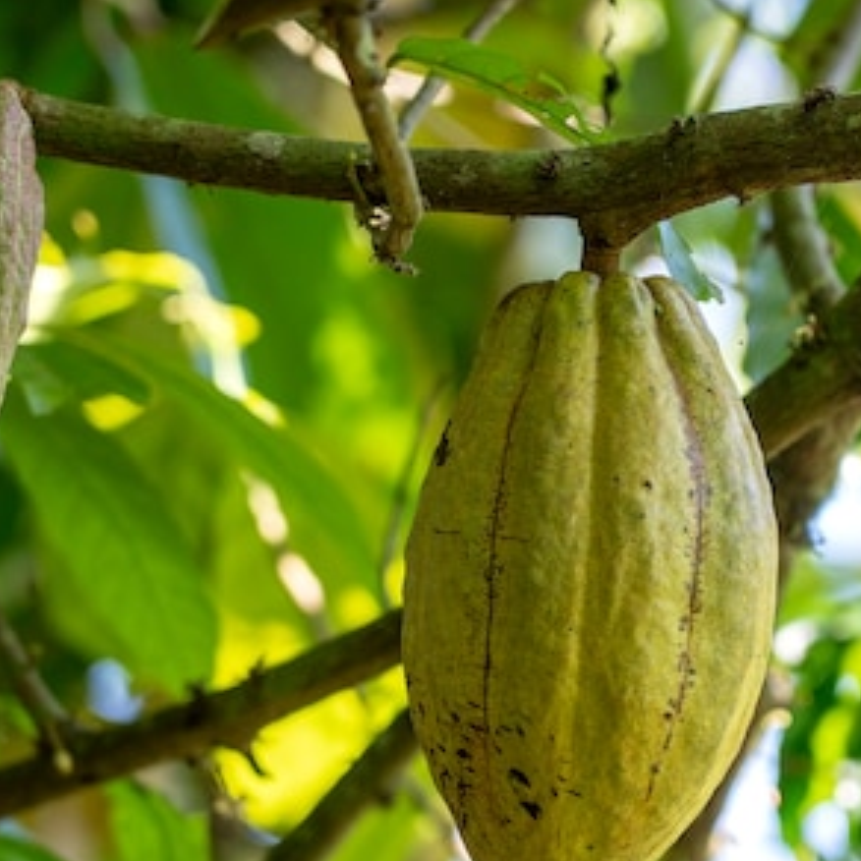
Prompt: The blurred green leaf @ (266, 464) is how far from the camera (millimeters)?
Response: 1228 mm

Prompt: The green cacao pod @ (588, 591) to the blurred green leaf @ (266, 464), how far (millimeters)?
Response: 372 mm

